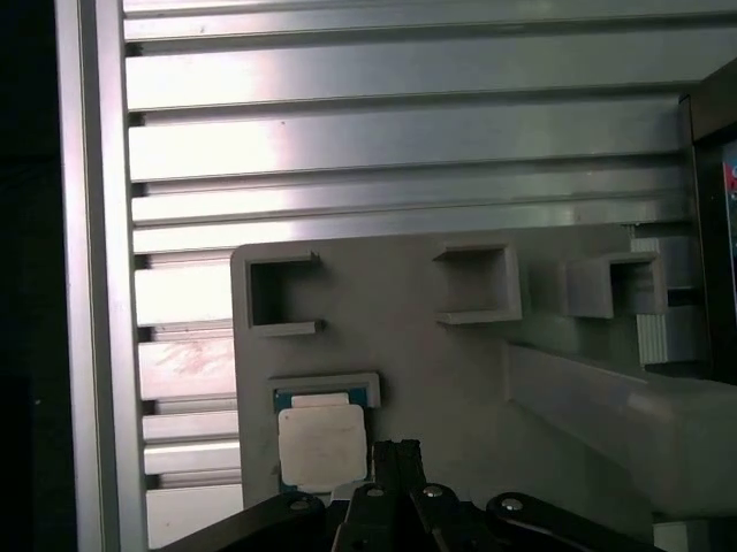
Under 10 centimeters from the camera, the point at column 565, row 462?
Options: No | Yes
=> No
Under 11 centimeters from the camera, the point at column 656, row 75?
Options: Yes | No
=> No
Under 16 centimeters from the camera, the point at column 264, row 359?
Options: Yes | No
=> No
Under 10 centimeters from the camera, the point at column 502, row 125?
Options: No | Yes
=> No
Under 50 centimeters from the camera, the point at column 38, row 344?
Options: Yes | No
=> No
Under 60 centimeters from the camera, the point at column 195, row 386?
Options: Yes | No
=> Yes
